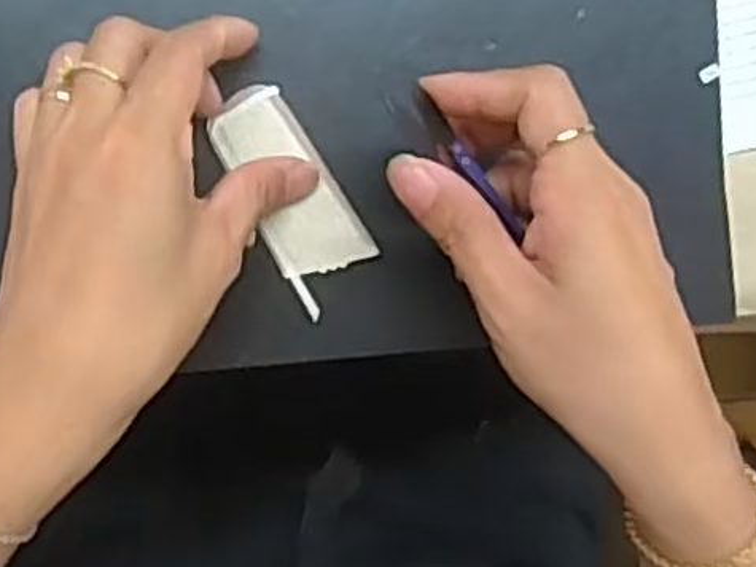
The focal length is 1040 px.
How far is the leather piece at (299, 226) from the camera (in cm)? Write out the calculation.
Edges: (228, 99), (337, 272)
Actual span ≈ 7.3 cm
Span in pixels = √((337 - 228)² + (272 - 99)²) = 204 px
Distance from the camera = focal length × actual span / span in pixels = 1040 × 7.3 / 204 = 37.2 cm
